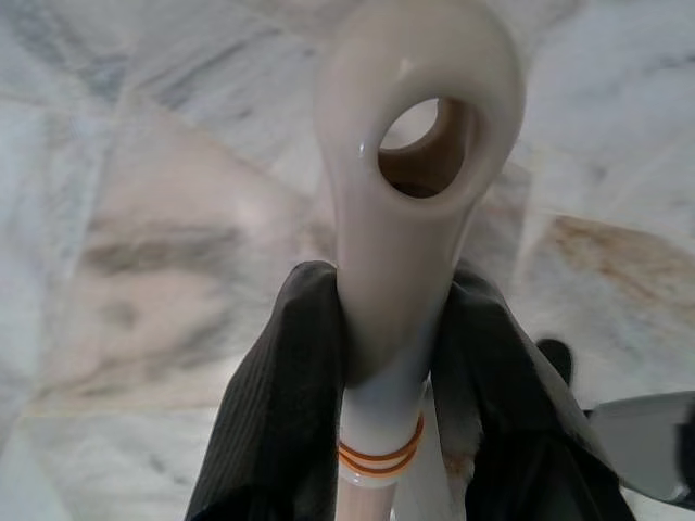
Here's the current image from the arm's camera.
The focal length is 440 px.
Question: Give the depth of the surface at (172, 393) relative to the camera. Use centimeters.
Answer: Approximately 65.1 cm.

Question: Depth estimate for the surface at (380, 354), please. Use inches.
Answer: The camera is 3.2 in from the surface at (380, 354).

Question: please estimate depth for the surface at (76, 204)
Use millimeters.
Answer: The camera is 674 mm from the surface at (76, 204).

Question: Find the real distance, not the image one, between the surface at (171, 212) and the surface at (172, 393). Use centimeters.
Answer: Looks like 27.1 cm.

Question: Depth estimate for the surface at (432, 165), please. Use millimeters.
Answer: Close to 69 mm.

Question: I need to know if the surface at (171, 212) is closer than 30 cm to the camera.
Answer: no

